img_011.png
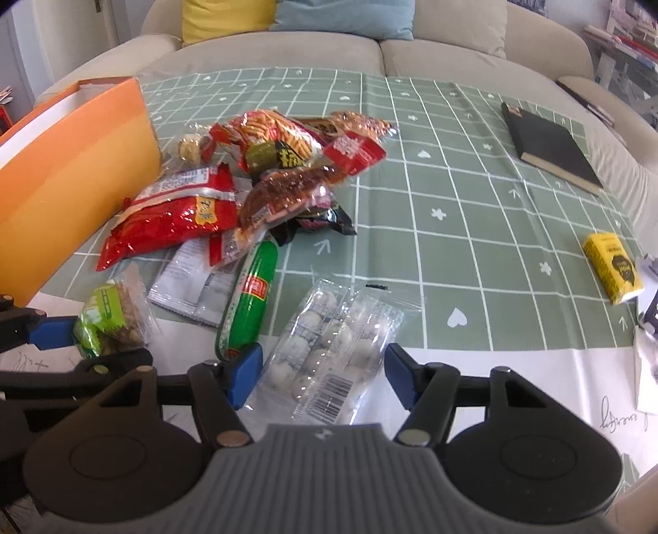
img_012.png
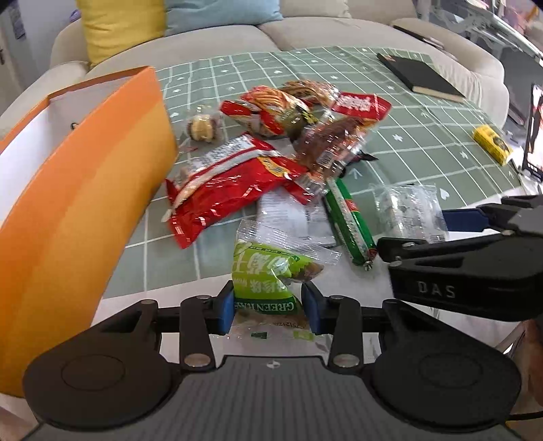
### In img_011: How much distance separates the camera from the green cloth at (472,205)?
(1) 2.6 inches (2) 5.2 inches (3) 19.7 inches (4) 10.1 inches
(4) 10.1 inches

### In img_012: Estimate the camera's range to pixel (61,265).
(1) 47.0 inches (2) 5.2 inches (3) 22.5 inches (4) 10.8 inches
(2) 5.2 inches

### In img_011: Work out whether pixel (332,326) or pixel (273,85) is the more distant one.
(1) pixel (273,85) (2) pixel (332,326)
(1) pixel (273,85)

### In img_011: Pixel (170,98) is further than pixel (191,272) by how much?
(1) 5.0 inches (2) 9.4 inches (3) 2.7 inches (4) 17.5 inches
(2) 9.4 inches

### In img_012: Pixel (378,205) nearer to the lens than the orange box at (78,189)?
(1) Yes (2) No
(2) No

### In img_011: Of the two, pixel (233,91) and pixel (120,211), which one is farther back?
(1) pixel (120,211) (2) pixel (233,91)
(2) pixel (233,91)

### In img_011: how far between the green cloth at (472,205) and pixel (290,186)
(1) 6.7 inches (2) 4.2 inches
(1) 6.7 inches

